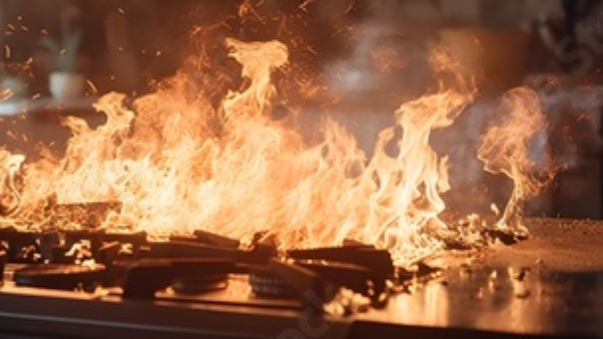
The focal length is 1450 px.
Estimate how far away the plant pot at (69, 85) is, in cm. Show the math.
Opposite edges: (48, 85), (84, 85)
Real span: about 13.3 cm
Span in the image = 84 - 48 = 36 px
Depth = focal length * real span / span in the image = 1450 * 13.3 / 36 = 535.7 cm
